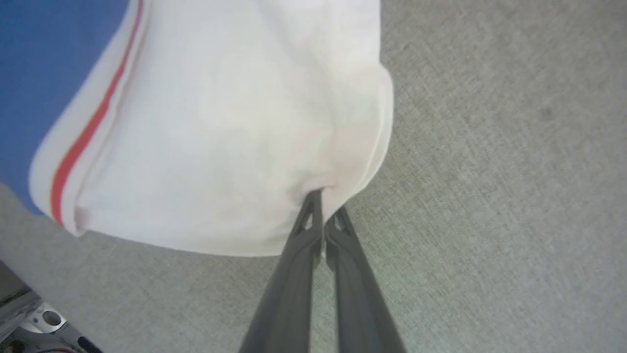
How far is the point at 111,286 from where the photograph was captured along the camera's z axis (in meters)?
0.109

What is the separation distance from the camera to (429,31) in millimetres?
89

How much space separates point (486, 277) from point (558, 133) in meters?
0.066

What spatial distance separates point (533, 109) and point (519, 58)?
0.021 meters

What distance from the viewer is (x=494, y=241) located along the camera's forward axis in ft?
0.323

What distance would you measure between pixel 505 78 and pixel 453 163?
3.7 centimetres

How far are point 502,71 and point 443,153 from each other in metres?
0.038

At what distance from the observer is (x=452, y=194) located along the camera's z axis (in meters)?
0.097

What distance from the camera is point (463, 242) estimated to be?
99 millimetres

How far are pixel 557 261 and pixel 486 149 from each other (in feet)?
0.202

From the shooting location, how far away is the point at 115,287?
0.357 feet

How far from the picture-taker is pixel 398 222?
0.320 feet

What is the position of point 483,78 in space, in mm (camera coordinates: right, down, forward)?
(65, -37, 90)

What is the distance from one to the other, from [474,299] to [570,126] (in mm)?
82

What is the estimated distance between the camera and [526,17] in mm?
87

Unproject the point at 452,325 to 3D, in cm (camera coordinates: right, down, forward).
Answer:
(6.0, 6.5, 10.2)

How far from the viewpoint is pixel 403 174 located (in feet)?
0.315

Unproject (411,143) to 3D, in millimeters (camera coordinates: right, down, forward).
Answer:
(38, -12, 94)
